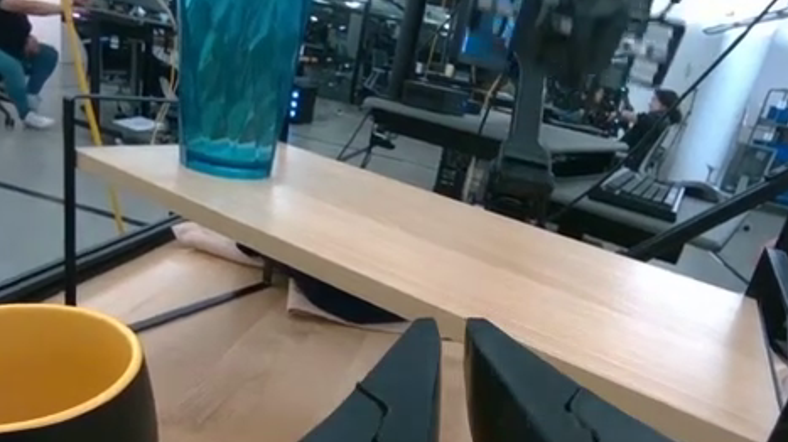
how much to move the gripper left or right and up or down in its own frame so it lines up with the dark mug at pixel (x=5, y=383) left by 18.0cm, then down by 7.7cm
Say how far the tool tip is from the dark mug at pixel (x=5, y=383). 22.0cm
